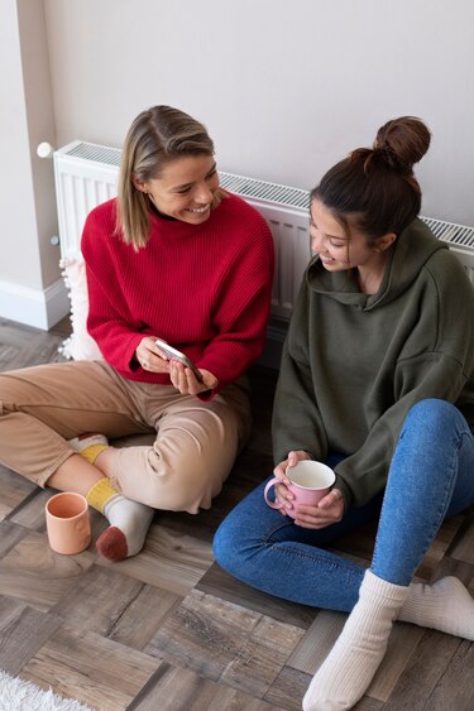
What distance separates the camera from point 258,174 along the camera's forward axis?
2531mm

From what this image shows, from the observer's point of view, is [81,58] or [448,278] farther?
[81,58]

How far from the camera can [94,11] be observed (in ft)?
8.29

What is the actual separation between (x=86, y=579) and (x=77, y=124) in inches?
46.7

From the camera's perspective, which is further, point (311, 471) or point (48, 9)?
point (48, 9)

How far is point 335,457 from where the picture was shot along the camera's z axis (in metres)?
2.20

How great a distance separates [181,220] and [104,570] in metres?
0.72

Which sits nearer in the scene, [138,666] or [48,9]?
[138,666]

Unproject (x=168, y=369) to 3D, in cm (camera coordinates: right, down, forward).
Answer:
(-14, 3, 219)

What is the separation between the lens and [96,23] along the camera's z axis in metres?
2.54

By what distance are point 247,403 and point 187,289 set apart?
0.32 metres

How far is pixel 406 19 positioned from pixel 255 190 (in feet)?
1.70

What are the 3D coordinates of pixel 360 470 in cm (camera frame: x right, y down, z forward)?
(24, 22, 205)

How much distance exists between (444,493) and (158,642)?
59cm

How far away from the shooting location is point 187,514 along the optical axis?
228cm

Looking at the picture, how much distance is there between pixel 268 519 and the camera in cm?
205

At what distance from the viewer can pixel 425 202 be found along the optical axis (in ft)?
7.69

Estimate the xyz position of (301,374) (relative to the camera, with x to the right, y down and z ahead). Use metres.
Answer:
(0.13, 0.04, 2.24)

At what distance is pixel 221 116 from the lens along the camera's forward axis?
251 centimetres

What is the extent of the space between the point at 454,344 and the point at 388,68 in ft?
2.06

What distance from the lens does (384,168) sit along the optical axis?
1.93 meters
